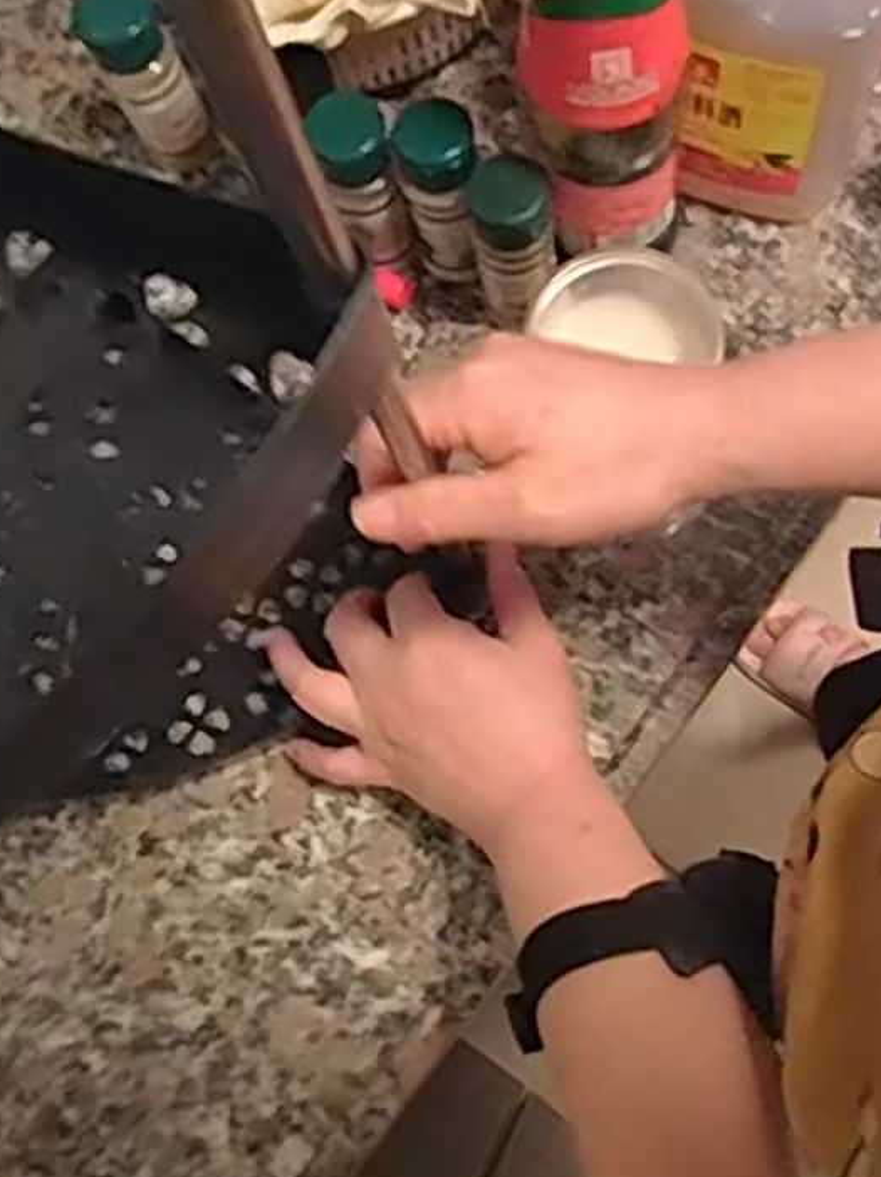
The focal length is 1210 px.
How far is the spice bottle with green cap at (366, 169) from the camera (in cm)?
56.4
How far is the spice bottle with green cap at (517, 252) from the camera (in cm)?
55.1
